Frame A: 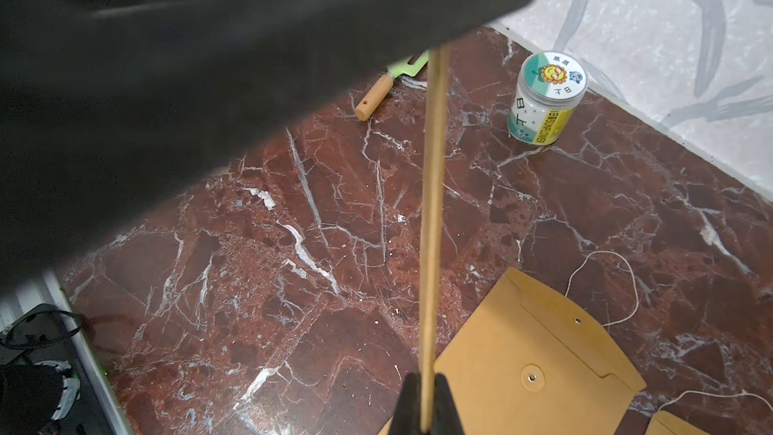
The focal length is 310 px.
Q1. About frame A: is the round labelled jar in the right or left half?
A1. Right

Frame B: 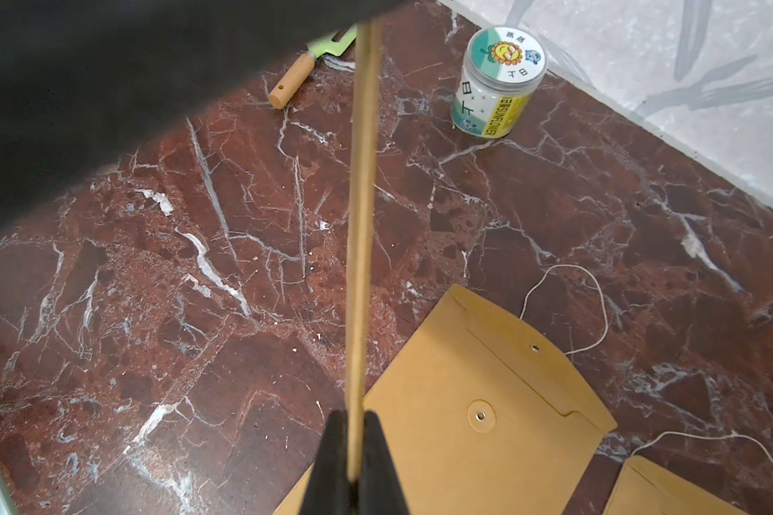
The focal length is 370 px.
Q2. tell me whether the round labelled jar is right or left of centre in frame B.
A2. Right

